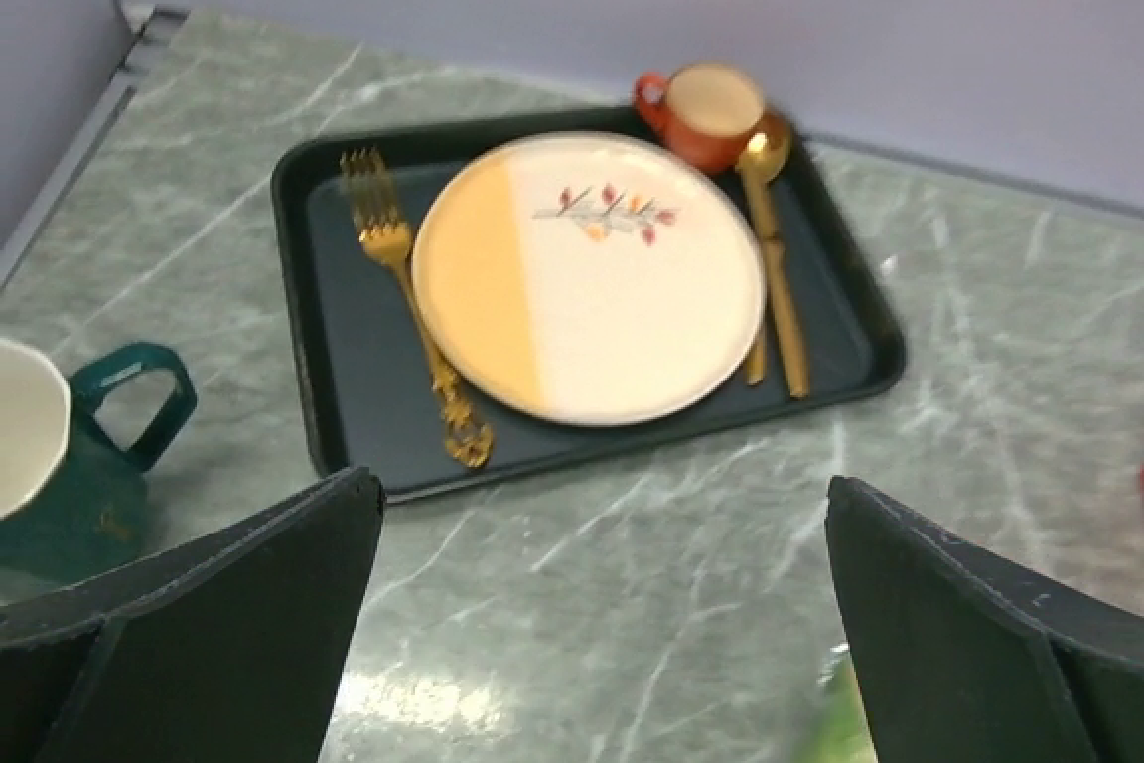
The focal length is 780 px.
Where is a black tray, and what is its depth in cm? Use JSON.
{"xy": [360, 354], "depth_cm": 43.0}
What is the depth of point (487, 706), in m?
0.360
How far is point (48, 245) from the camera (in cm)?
43.1
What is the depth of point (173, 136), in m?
0.478
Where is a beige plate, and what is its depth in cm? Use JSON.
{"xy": [588, 275], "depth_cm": 47.0}
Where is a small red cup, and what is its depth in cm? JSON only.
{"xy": [704, 110], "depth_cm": 49.1}
